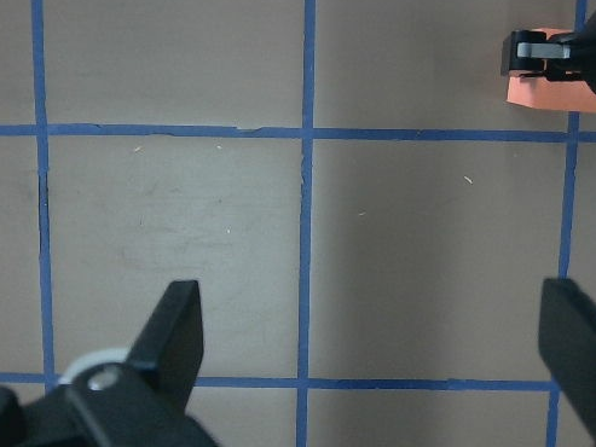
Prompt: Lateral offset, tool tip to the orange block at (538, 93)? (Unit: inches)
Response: right: 6.0

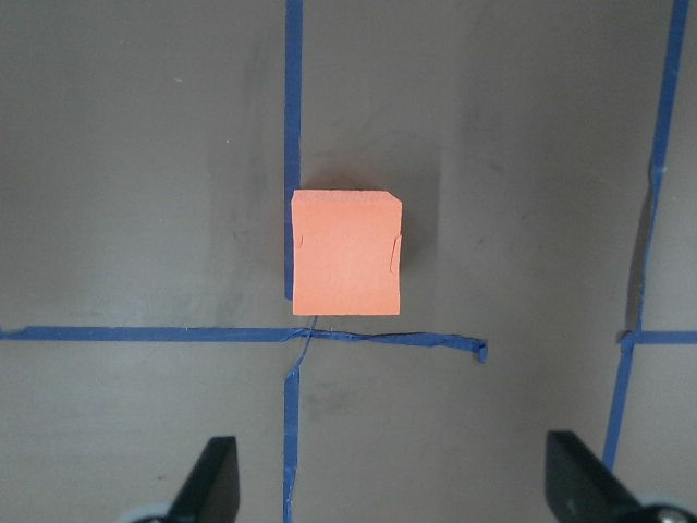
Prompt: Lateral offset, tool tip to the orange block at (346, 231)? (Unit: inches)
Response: left: 0.6

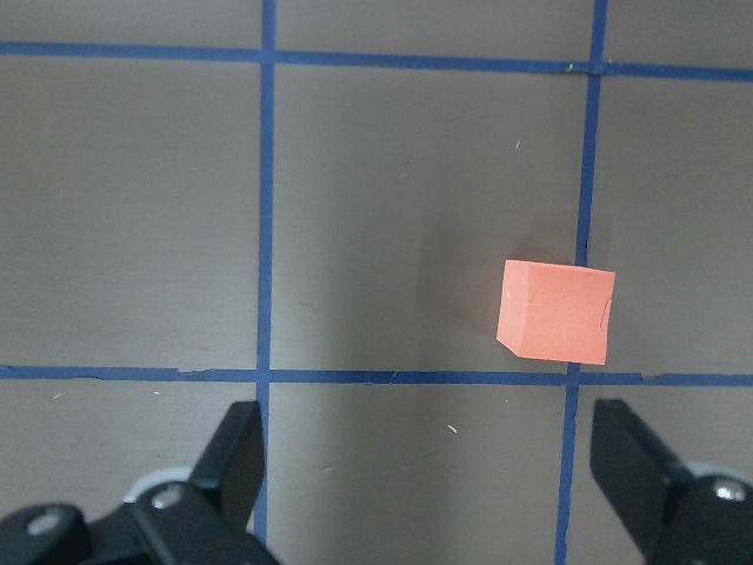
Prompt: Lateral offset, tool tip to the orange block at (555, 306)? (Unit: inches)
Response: right: 4.0

